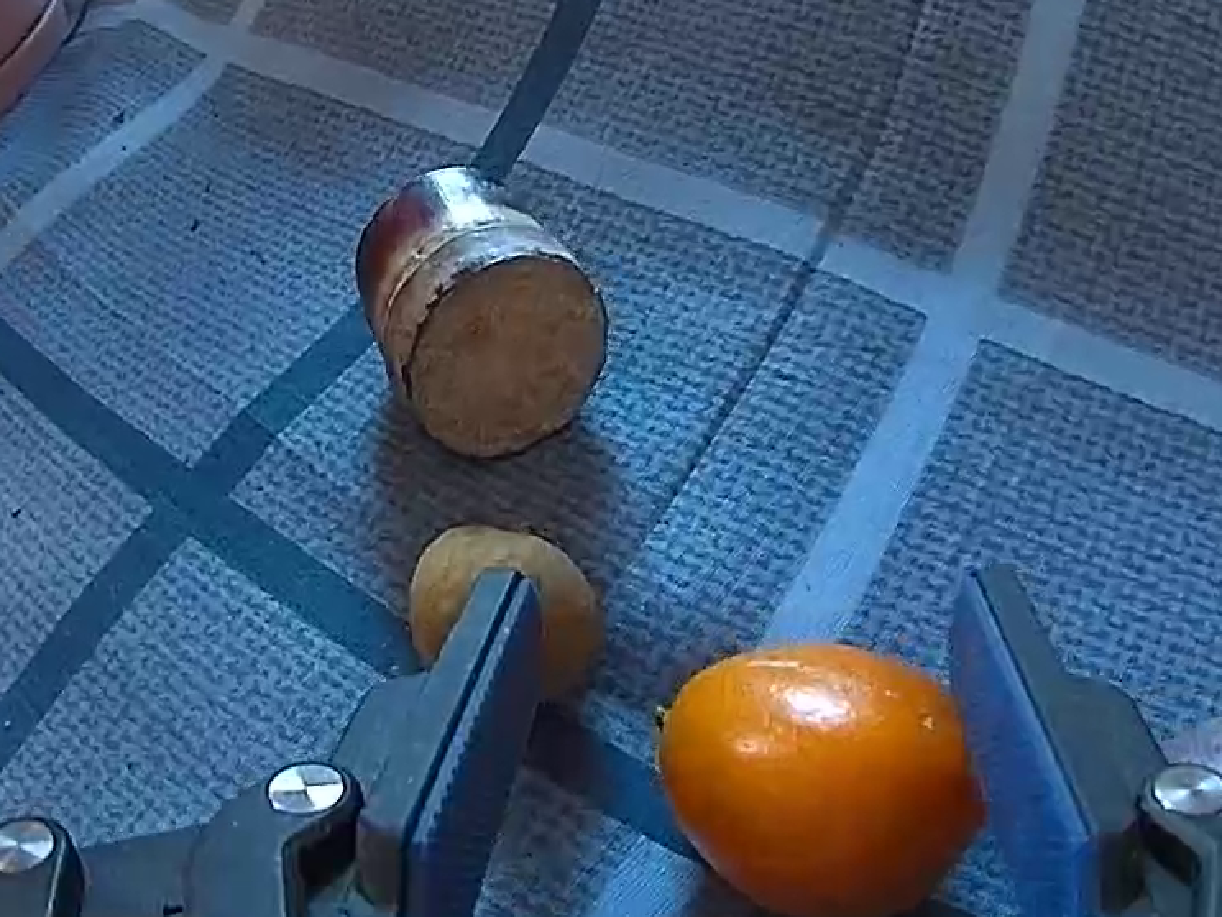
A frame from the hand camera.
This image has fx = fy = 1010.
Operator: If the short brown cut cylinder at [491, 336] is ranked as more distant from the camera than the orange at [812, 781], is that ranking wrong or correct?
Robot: correct
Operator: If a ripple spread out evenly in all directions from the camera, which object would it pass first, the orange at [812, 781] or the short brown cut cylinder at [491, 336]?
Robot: the orange
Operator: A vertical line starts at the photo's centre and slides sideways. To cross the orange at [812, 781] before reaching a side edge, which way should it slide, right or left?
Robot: right
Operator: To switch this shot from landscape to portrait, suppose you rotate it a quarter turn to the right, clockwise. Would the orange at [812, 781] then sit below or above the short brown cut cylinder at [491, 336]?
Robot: below
